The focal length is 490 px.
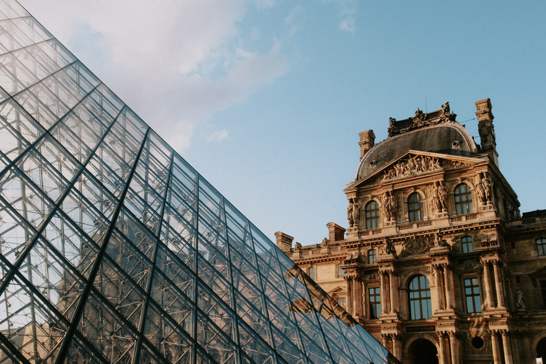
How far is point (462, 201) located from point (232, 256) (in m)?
26.3

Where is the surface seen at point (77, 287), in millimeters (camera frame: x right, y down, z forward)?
(-2872, 1554, 7198)

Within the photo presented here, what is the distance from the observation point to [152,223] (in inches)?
439

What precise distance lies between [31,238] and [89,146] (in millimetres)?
5399

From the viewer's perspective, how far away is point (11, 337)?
612 cm

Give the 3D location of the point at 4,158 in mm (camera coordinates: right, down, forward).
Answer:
(-4732, -417, 8738)

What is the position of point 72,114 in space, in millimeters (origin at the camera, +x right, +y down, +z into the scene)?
(-5349, -1778, 13217)

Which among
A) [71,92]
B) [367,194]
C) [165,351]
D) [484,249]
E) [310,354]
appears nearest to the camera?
[165,351]

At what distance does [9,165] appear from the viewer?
8581 millimetres

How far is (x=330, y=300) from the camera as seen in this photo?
16.5 metres

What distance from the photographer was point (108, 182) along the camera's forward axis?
11487 mm

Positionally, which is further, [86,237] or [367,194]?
[367,194]

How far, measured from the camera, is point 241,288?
11638 millimetres

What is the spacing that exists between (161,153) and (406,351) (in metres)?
24.1

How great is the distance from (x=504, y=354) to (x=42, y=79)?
95.4ft

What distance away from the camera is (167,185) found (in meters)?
13.8

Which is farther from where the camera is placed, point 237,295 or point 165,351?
point 237,295

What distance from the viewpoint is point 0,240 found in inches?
280

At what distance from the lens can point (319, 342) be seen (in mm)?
11719

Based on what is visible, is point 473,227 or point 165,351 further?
point 473,227

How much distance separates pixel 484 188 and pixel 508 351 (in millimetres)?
10684

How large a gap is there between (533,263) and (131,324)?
3234 centimetres

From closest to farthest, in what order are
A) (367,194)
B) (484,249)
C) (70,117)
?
1. (70,117)
2. (484,249)
3. (367,194)
